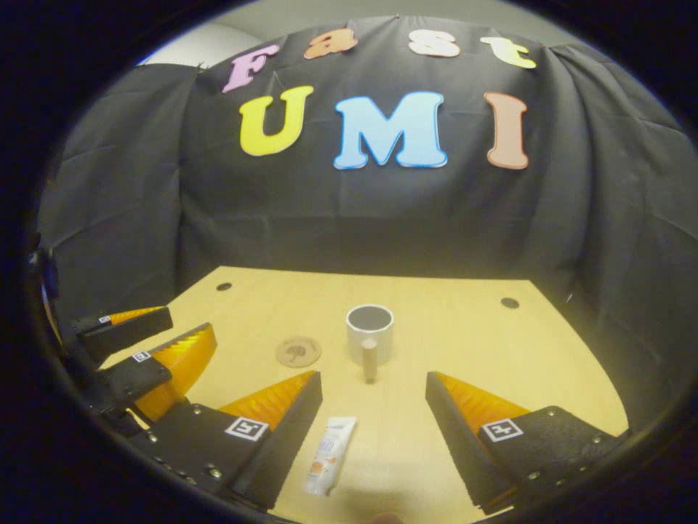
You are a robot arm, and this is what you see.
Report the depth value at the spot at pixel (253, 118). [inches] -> That's 27.4in.
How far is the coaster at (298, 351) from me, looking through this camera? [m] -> Looks like 0.394m.
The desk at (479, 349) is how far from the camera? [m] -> Depth: 0.349m.
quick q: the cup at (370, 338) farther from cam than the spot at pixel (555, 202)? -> Nope.
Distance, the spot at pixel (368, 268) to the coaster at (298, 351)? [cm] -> I get 45.1cm.
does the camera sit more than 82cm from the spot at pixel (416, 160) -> Nope.
